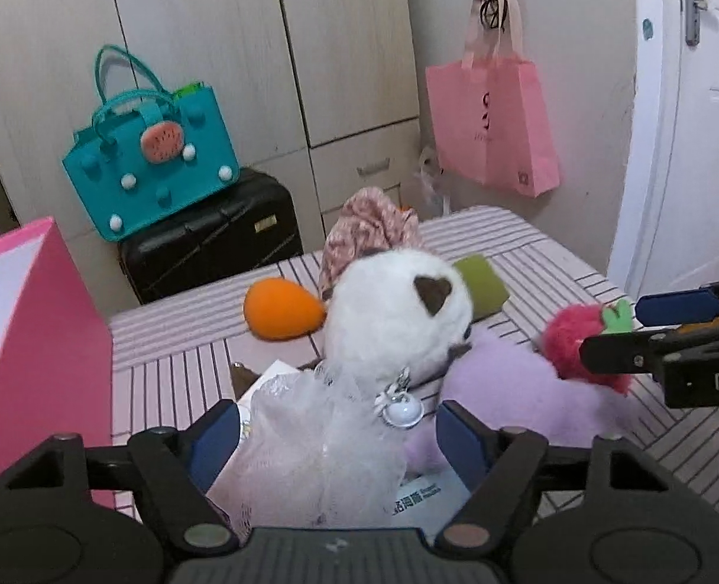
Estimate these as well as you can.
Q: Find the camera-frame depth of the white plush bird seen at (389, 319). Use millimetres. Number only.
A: 205
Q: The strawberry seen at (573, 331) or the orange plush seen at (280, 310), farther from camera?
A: orange plush
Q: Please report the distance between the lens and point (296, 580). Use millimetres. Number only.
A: 49
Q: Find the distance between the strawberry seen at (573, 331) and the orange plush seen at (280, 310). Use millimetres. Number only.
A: 175
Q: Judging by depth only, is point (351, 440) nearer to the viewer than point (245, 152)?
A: Yep.
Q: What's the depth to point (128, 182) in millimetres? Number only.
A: 684
